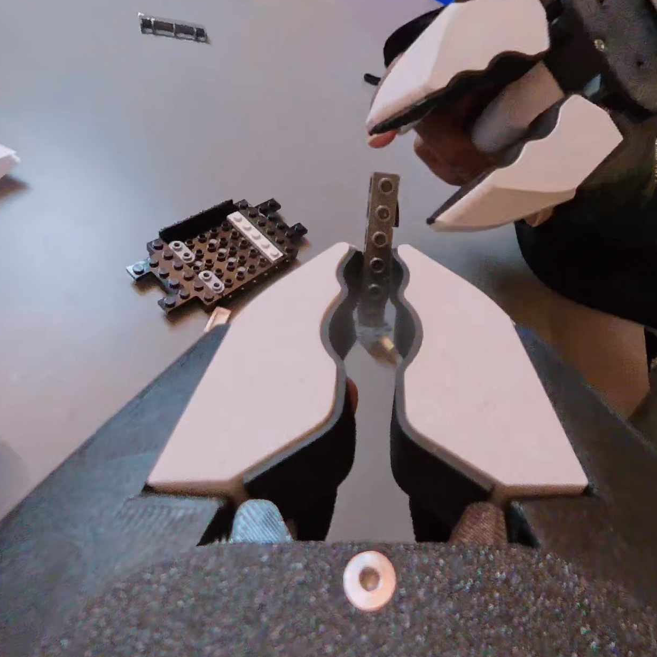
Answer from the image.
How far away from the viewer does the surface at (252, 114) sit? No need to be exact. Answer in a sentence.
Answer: Relative to the camera, the surface at (252, 114) sits at a depth of 12 inches.
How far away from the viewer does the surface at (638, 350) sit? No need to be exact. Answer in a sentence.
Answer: Relative to the camera, the surface at (638, 350) sits at a depth of 12 inches.
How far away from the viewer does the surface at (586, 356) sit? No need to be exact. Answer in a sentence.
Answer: Relative to the camera, the surface at (586, 356) sits at a depth of 11 inches.
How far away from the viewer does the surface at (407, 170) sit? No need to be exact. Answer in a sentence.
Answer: Relative to the camera, the surface at (407, 170) sits at a depth of 13 inches.
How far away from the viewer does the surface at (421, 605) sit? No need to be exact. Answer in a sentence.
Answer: Relative to the camera, the surface at (421, 605) sits at a depth of 2 inches.
